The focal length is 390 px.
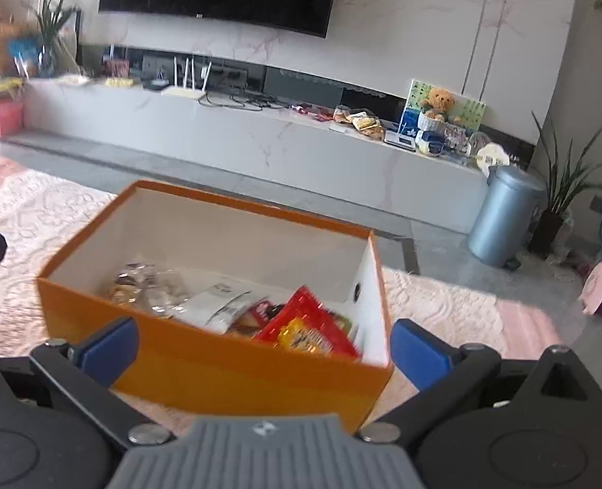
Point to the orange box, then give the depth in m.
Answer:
[219,368], 0.273 m

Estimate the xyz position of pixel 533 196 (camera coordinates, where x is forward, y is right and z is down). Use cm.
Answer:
(139.9, 96.2, -18.6)

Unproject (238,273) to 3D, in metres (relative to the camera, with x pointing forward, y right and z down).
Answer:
(0.483, -0.078, 0.037)

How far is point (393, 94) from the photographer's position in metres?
1.734

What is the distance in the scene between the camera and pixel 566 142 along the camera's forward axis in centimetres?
170.3

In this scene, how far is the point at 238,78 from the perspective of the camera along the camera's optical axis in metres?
1.785

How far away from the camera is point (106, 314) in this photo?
265mm

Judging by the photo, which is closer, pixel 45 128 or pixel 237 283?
pixel 237 283

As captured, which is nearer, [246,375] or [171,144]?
[246,375]

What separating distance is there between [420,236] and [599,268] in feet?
2.968

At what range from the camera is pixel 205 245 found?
465 millimetres

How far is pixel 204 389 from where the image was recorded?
289 millimetres

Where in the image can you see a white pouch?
(222,302)

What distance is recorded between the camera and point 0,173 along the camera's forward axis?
0.612 meters

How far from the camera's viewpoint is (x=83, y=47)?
175.7 centimetres

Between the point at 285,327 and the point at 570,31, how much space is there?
6.828 ft

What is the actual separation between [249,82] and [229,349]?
1.771m

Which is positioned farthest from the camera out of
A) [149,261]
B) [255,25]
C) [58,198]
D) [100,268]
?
[255,25]

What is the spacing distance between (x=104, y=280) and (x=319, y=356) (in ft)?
0.863
